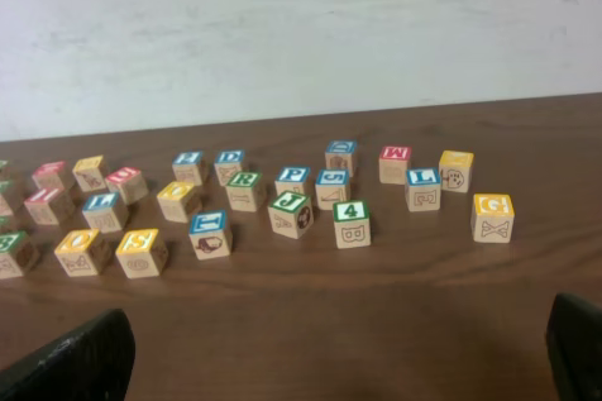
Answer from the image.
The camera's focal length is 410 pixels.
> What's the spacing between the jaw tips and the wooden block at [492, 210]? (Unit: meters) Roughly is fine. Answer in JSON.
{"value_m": 0.28}
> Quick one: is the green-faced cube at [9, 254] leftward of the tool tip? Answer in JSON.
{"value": true}
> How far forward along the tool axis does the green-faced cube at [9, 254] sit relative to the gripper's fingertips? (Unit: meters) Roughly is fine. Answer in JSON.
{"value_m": 0.23}
